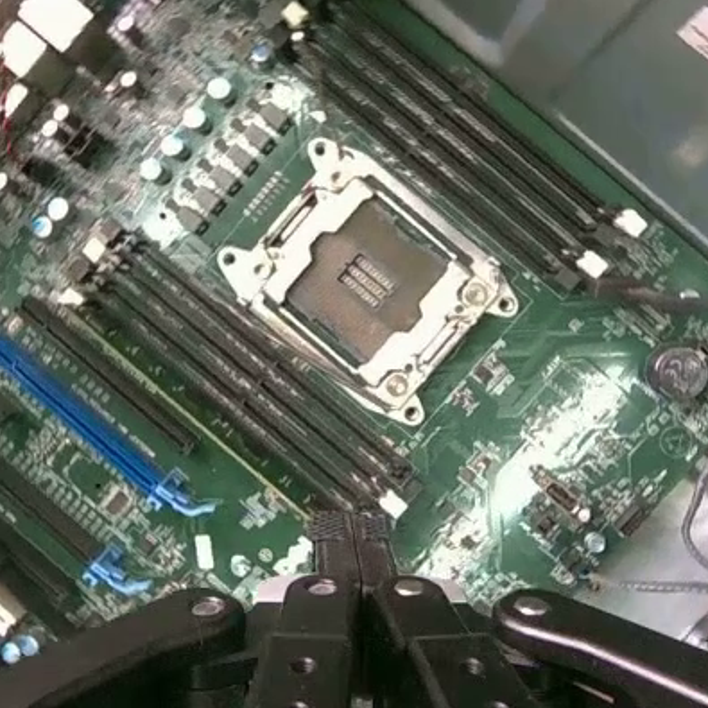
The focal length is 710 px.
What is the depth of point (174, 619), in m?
0.10
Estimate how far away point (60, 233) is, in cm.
29.0
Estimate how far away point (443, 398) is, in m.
0.28
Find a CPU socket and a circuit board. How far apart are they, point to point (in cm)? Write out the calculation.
CPU socket: pixel (361, 276), depth ≈ 28.0 cm
Circuit board: pixel (543, 447), depth ≈ 27.9 cm
Gap in the image plane ≈ 9.9 cm
Depth gap = 28.0 - 27.9 = 0.1 cm
Total distance = √(gap in the image plane² + depth gap²) = √(9.9² + 0.1²) = 9.9 cm
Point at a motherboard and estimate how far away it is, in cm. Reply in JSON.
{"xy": [273, 267], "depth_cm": 28.0}
